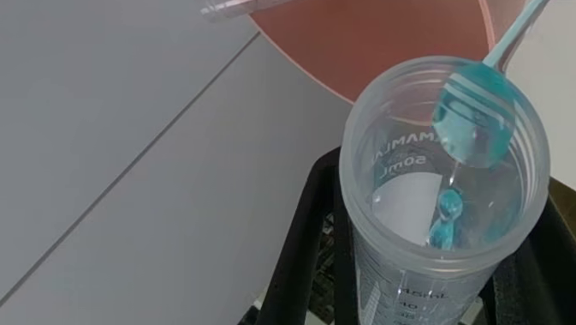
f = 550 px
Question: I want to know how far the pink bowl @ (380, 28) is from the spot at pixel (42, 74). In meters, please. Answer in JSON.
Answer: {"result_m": 0.18}

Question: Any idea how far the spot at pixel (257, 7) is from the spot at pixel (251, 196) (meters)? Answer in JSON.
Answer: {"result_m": 0.35}

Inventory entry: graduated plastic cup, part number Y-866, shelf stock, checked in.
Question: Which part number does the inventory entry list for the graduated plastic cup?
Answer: The part number listed is Y-866.

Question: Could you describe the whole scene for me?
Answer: A translucent cup with printed volume markings sits between dark gripper-like parts, with a light blue utensil at its rim. Behind it is a pinkish-brown round item, and part of a clear object shows at the top edge. A plain grey surface with a thin dark line running across it fills the left side.

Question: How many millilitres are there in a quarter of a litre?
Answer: 250 millilitres

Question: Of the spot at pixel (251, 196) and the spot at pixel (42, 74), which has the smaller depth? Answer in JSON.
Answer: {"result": "spot at pixel (42, 74)"}

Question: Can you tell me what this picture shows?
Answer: A close-up view of a clear plastic cup with volume markings and a blue spoon-like utensil at its rim, with a pinkish round item behind it.

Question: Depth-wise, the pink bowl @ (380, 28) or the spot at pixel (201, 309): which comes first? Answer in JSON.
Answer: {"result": "pink bowl @ (380, 28)"}

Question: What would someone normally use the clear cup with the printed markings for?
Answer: Measuring liquids

